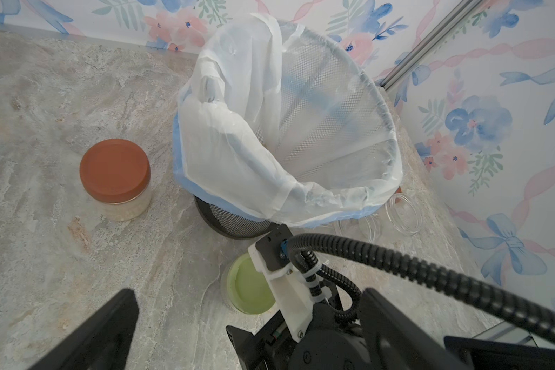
Would lining up on the red lid at column 114, row 170 mean heading right? Answer: No
In which direction and by how much should the end effector translate sideways to align with the green lid at column 250, row 296? In millimeters, please. Leave out the unit. Positive means right. Answer: +2
If the hand keeps moving straight where it points, how far until the fingertips are level with the green lid at column 250, row 296? In millimeters, please. Leave out the unit. Answer: 158
Along the line the hand is pointing, how far ahead of the fingertips does the red lid at column 114, row 170 lie? In millimeters, please. Leave out the unit. Answer: 208
